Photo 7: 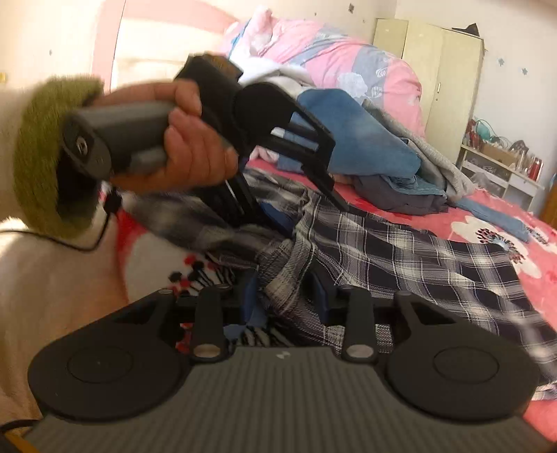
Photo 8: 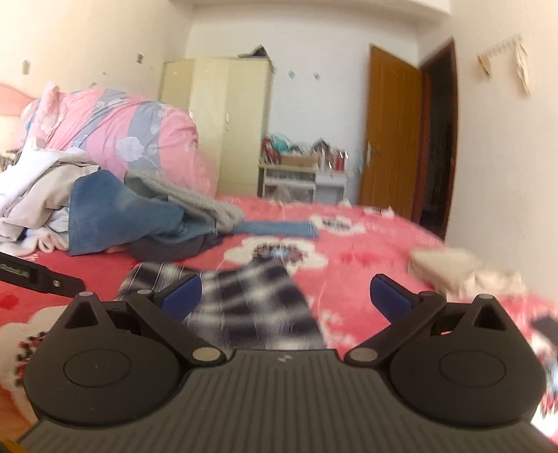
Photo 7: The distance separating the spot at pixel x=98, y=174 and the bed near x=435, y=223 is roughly 505 millimeters.
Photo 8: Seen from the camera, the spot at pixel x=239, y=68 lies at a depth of 2072 millimeters.
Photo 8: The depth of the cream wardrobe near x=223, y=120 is 2185 millimeters.
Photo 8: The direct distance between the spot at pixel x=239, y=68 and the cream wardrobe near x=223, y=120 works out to 508 millimeters.
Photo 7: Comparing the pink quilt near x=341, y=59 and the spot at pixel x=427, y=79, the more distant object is the spot at pixel x=427, y=79.
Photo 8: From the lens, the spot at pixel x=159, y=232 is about 540 millimeters away.
